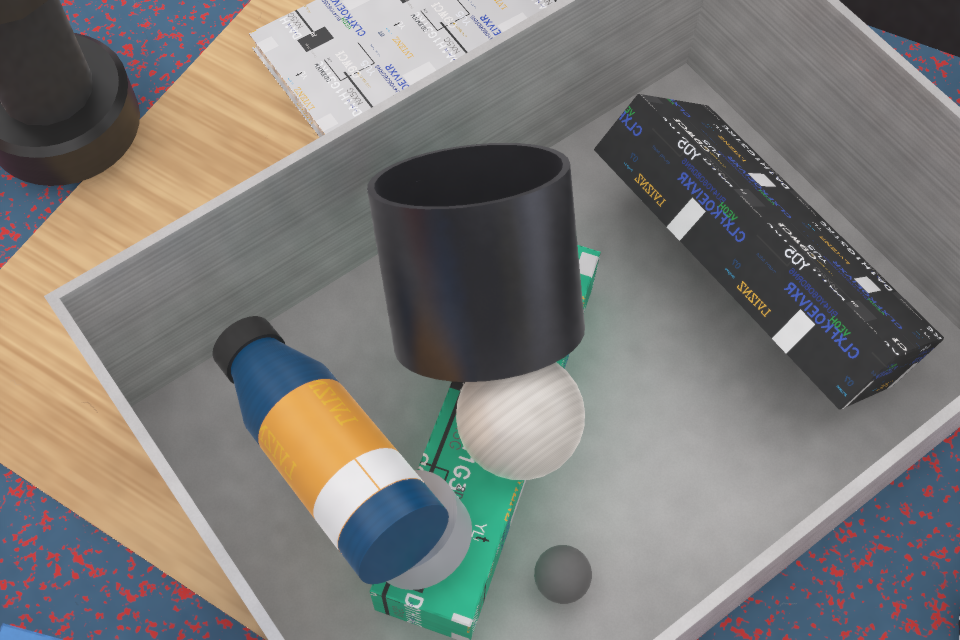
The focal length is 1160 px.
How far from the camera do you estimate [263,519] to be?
55.7 centimetres

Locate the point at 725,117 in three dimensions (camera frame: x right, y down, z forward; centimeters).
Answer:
(14.1, -11.7, 66.9)

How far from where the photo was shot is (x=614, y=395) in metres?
0.59

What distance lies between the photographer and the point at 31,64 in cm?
57.8

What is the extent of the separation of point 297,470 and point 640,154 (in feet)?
0.77

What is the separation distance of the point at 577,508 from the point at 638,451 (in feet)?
0.14

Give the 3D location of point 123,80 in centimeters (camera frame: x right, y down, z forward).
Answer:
(-19.5, -13.1, 63.6)

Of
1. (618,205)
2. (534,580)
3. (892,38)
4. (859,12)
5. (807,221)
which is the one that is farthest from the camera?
(859,12)

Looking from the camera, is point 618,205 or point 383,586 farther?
point 618,205

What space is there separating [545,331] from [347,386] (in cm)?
14.4

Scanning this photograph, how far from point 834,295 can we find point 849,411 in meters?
0.09

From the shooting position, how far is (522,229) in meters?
0.46

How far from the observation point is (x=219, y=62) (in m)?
0.68

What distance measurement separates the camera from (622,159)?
58.0 centimetres

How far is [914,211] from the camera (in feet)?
1.93

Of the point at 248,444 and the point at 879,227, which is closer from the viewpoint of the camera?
the point at 248,444

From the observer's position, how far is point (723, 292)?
61.7 centimetres

